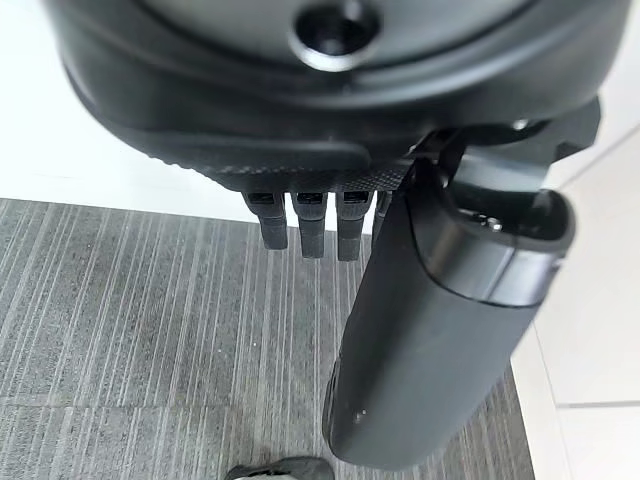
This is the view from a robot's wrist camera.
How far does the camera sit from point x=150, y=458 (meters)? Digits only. 0.480
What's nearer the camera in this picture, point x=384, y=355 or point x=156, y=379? point x=384, y=355
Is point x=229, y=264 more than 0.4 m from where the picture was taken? Yes.
